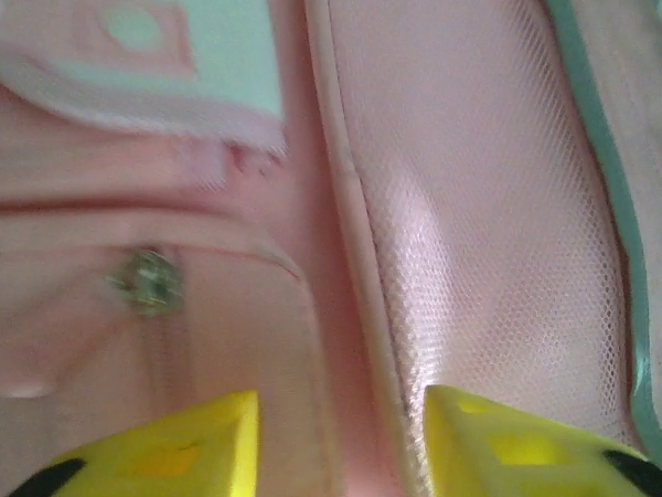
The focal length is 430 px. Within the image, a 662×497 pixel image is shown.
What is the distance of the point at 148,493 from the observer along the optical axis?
5.9 cm

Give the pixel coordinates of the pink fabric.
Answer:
[463,208]

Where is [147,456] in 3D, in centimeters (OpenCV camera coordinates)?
(-3.1, 3.5, 7.1)

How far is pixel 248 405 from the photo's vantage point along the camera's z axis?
0.09m

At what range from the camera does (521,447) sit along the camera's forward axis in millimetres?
72

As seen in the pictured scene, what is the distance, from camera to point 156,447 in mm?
72

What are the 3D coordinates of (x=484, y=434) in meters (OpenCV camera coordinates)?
(0.025, 0.031, 0.070)

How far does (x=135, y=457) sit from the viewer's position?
2.72 inches

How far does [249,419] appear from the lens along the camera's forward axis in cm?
8.5

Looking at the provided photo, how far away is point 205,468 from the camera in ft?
0.21

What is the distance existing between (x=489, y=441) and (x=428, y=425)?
0.074 feet

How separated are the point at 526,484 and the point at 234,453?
4.7cm

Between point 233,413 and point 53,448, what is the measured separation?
0.04 m

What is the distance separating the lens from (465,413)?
77mm
